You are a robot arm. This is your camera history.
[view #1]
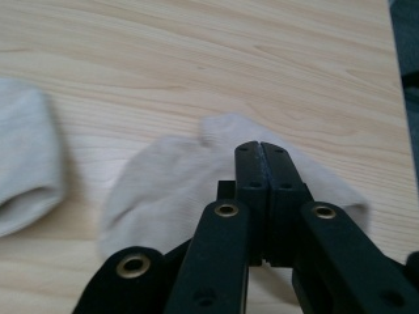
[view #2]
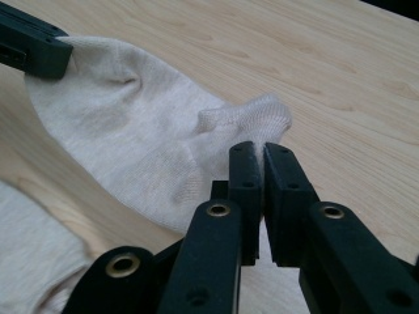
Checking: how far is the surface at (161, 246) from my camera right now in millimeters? Around 167 mm.
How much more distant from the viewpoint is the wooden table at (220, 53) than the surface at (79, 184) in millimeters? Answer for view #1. Something like 60 mm.
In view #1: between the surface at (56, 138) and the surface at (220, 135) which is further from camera The surface at (220, 135), it's more distant.
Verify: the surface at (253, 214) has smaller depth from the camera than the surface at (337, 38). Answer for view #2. Yep
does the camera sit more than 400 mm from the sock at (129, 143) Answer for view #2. Nope
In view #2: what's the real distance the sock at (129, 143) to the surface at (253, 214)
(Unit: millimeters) approx 107 mm
